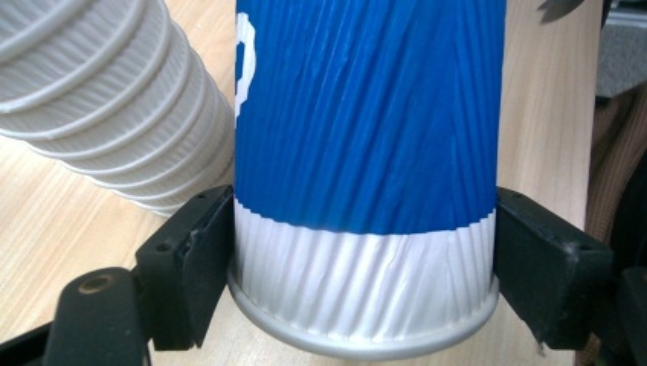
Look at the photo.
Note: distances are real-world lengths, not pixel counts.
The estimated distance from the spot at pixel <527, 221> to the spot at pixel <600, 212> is 6.7 inches.
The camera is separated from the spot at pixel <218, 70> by 9.4 inches.
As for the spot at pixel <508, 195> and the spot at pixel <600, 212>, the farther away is the spot at pixel <600, 212>.
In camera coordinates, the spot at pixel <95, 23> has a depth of 3.9 inches.
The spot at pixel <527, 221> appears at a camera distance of 2.6 inches.
